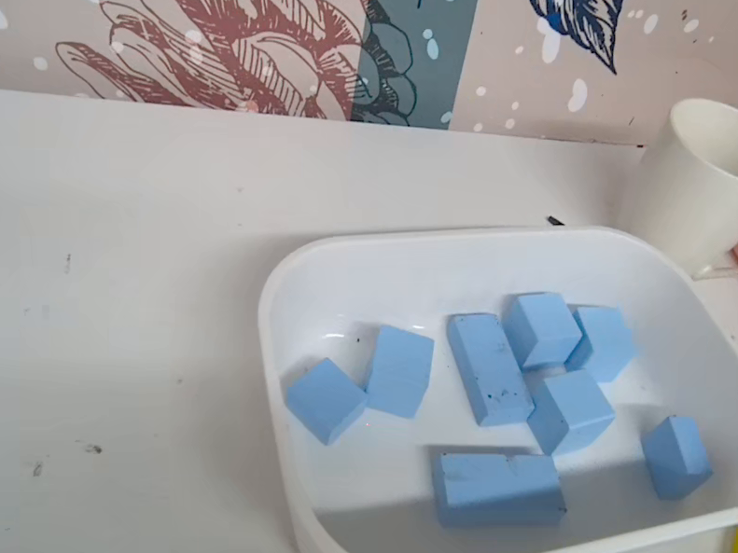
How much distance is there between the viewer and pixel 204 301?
359 mm

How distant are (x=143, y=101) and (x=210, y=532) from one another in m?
0.326

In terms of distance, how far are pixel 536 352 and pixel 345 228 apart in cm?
14.5

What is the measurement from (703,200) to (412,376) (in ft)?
0.701

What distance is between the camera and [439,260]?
34.7 cm

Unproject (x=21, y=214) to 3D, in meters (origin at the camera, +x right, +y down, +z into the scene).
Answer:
(-0.204, -0.035, 0.372)

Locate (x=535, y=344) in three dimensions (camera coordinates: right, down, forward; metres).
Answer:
(0.093, 0.036, 0.353)

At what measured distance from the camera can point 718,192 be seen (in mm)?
374

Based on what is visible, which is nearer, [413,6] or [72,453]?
[72,453]

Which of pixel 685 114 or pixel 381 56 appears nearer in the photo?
pixel 685 114

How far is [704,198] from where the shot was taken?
0.381 m

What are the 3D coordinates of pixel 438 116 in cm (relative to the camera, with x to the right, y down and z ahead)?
(6.0, -13.0, 54.1)

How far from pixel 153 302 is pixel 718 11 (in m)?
0.500

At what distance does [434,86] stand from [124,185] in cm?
26.0

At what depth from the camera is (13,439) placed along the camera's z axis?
28.8 centimetres

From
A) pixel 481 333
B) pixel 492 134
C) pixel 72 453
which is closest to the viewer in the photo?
pixel 72 453

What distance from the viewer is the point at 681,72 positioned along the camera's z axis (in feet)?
1.835

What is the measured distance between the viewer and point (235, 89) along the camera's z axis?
19.38 inches

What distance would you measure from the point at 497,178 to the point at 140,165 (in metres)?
0.261

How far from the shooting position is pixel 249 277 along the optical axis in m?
0.376

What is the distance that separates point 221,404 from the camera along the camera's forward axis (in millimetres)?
321

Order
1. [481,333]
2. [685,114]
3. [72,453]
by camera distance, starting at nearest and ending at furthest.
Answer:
[72,453] < [481,333] < [685,114]

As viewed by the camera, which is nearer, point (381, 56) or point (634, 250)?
point (634, 250)
